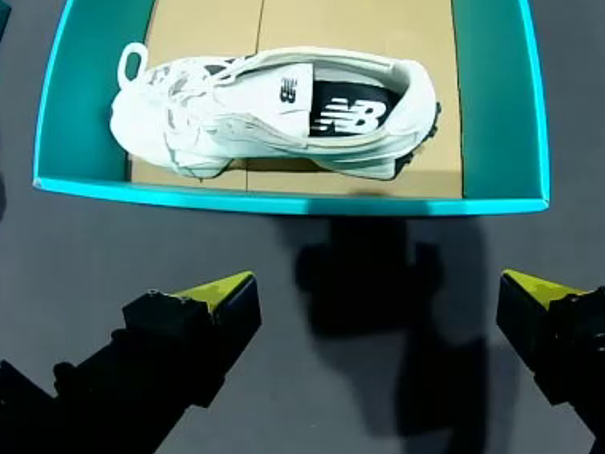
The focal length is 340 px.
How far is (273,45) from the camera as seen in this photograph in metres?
0.305

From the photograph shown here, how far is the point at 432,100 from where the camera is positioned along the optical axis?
7.33 inches

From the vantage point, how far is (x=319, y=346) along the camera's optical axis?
0.332m

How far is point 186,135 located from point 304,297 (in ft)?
0.603

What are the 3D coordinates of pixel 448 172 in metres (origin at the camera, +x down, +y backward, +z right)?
(-0.051, -0.301, 0.141)

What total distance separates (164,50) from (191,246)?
0.213 m

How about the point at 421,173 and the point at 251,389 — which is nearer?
the point at 421,173

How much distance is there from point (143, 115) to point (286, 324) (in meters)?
0.234

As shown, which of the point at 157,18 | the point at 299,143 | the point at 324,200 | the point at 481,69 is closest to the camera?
the point at 324,200

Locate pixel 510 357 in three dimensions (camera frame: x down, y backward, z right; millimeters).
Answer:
(165, -314, 223)

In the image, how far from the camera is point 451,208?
17.2 cm

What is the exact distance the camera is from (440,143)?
29.8cm

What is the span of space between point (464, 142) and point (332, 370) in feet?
0.885

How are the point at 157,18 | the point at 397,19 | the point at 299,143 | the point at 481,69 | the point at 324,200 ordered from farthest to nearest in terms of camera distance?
the point at 157,18 → the point at 397,19 → the point at 481,69 → the point at 299,143 → the point at 324,200

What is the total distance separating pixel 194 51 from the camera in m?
0.314

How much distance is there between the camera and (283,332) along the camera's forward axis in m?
0.335

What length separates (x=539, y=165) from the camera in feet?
0.541

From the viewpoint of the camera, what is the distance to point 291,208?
180 mm

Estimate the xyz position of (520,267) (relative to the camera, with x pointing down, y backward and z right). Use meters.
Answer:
(0.054, -0.305, 0.226)

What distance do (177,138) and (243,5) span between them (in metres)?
0.177

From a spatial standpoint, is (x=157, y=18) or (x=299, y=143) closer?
(x=299, y=143)

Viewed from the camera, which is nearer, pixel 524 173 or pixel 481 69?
pixel 524 173

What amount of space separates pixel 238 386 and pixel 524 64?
0.403 metres
